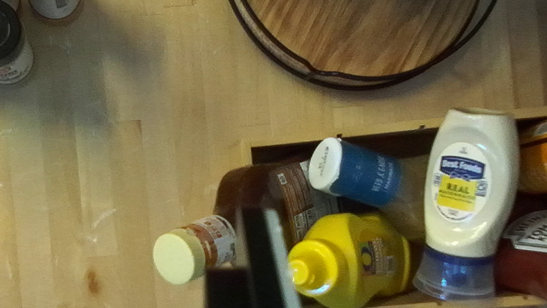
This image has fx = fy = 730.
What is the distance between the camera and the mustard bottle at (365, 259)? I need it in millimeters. 544 millimetres
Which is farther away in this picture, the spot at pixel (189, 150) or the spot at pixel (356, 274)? the spot at pixel (189, 150)
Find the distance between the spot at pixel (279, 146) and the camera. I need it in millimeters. 577 millimetres
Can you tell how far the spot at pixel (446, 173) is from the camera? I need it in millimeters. 544 millimetres
